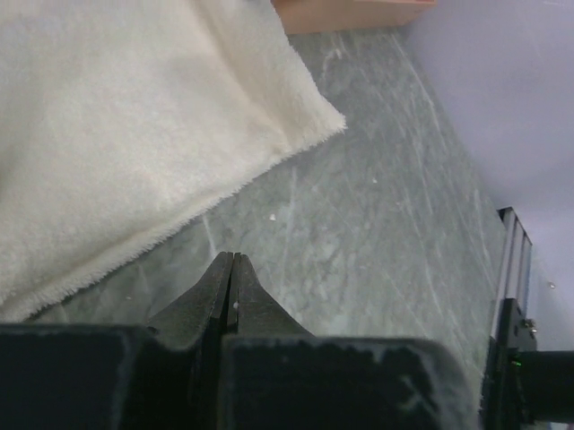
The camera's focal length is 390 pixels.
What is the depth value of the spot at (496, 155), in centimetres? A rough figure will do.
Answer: 58 centimetres from the camera.
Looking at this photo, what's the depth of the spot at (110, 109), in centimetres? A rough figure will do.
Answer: 15 centimetres.
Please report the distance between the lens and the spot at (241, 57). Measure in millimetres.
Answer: Depth: 205 millimetres.
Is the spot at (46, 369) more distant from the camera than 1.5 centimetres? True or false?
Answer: True.
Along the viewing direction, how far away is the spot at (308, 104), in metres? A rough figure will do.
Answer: Roughly 0.21 metres.
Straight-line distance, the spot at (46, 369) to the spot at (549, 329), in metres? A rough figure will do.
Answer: Just about 0.66 metres.
